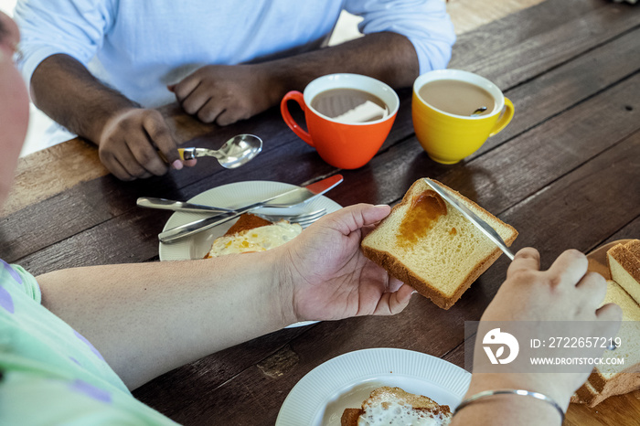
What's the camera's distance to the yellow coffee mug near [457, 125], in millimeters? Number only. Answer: 731
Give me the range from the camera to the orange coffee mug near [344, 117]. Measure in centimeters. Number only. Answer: 77
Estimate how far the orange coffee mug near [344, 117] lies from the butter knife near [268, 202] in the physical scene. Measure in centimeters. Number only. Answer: 15
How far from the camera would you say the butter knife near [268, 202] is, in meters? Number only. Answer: 0.70
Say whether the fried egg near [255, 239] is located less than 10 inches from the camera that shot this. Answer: No
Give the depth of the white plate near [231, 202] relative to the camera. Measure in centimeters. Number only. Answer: 70
